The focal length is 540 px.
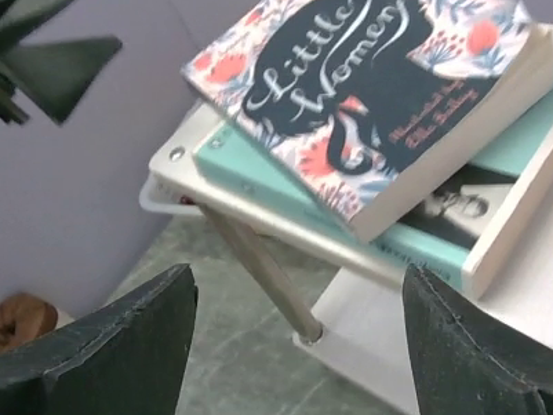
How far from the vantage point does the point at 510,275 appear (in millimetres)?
234

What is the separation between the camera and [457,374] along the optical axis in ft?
0.289

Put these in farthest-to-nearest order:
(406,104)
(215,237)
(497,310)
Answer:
(215,237)
(406,104)
(497,310)

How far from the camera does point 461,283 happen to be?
0.226 metres

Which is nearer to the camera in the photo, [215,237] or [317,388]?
[317,388]

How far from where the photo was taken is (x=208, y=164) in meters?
0.337

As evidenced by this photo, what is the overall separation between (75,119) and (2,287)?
24.9 centimetres

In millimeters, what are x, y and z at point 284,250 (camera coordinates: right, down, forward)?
(13, 60, 764)

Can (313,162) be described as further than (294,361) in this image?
No

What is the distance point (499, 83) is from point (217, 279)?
23.58 inches

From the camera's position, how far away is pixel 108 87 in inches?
31.69

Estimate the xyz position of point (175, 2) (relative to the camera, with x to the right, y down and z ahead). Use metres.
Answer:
(-0.154, -0.316, 0.847)

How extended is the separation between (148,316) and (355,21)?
0.806ft

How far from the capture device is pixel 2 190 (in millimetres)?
726

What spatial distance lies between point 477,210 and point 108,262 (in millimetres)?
736

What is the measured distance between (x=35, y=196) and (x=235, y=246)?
0.427 meters

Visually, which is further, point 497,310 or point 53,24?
point 53,24

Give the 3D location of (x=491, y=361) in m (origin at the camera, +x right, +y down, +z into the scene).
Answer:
(0.032, 0.023, 0.079)

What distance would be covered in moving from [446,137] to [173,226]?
0.706 meters

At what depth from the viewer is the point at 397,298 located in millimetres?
571

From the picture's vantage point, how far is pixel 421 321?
0.120m

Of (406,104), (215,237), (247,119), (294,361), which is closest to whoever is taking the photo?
(406,104)

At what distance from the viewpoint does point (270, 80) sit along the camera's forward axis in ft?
1.040
